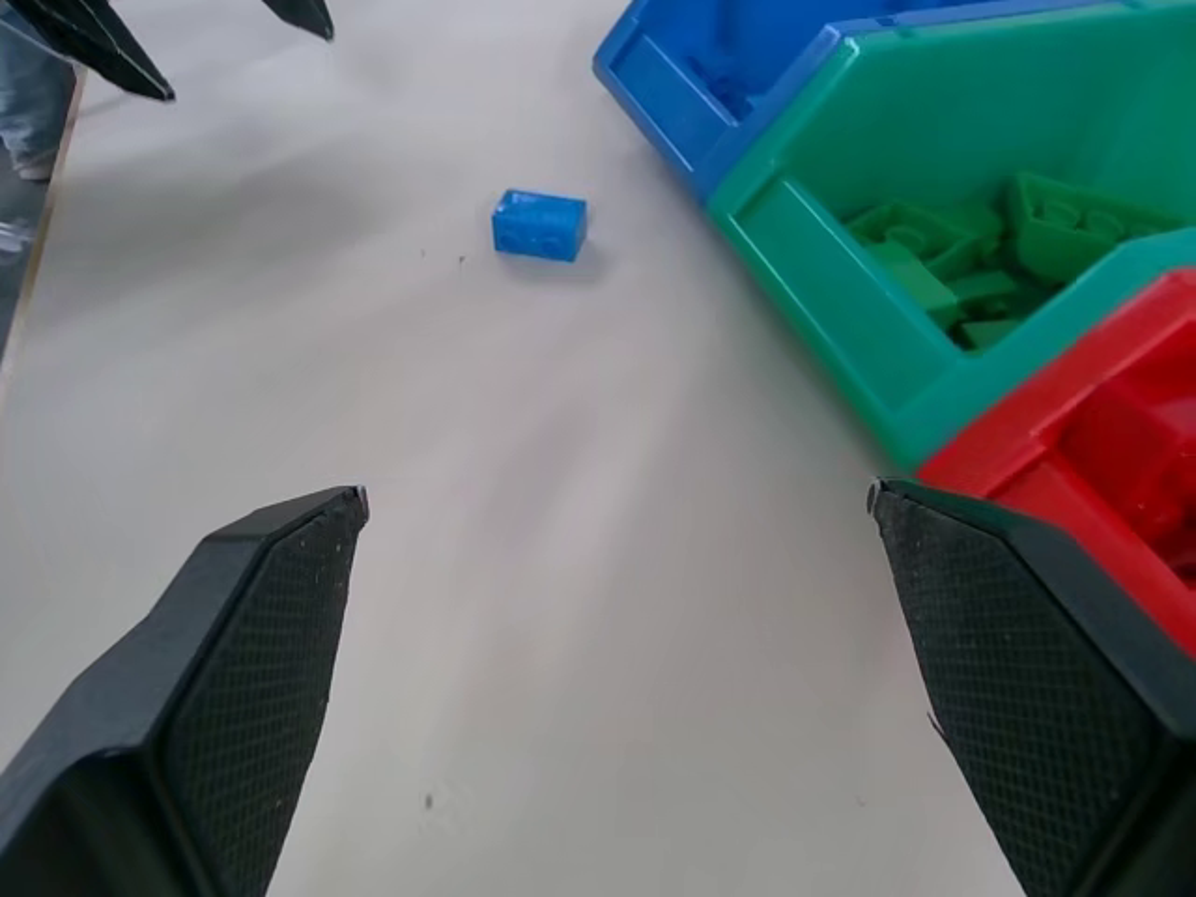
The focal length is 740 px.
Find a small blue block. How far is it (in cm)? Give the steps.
Position in the image: (542, 225)
Endpoints: (491, 218), (586, 232)
Apparent size = √((586 - 491)² + (232 - 218)²) = 96 px
Physical size ≈ 3.4 cm
Distance = focal length × physical size / apparent size = 740 × 3.4 / 96 = 26.2 cm
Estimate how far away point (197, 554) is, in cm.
7.2
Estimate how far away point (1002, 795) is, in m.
0.07
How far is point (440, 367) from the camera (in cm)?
23.6
